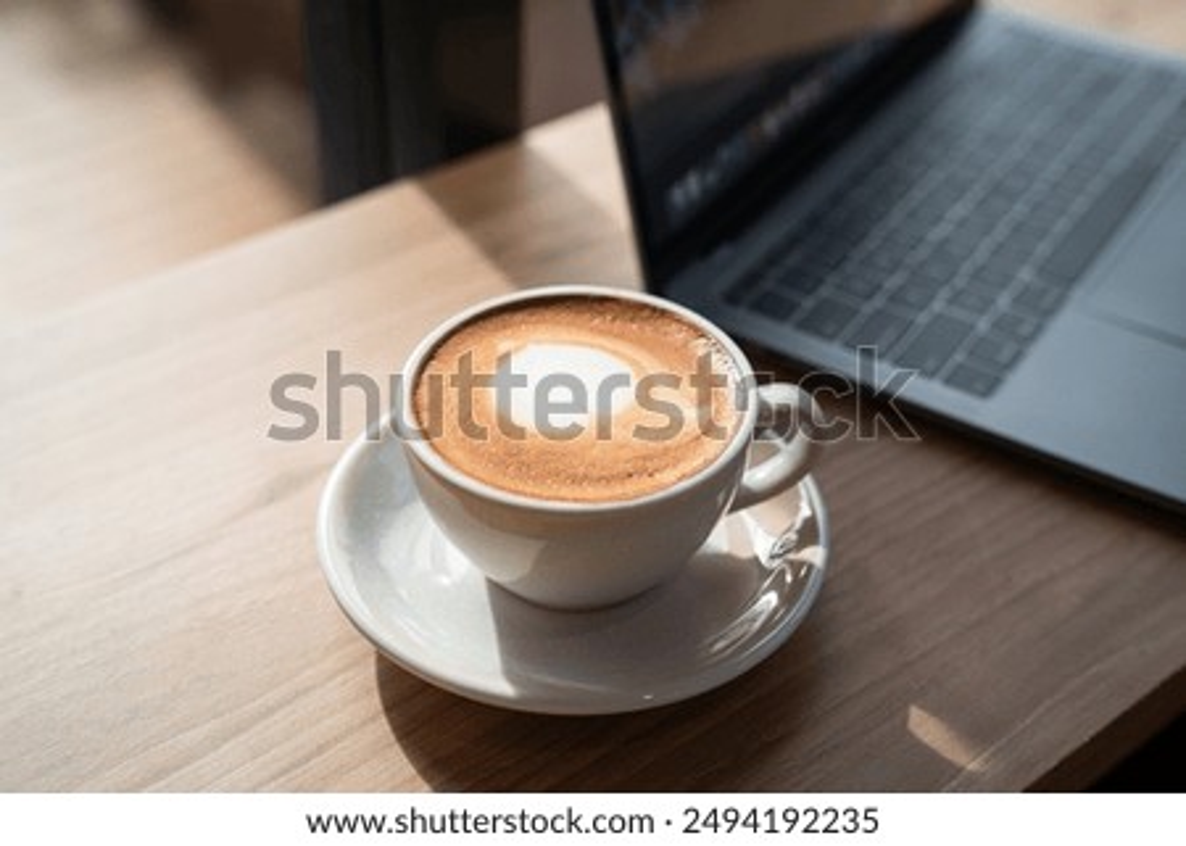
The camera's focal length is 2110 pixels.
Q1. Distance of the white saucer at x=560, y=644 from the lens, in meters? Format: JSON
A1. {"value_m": 0.620}

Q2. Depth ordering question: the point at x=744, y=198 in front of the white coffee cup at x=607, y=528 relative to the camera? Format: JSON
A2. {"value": false}

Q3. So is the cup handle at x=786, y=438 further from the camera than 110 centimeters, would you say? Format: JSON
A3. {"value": false}

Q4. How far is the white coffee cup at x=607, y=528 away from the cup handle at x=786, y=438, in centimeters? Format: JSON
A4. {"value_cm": 8.7}

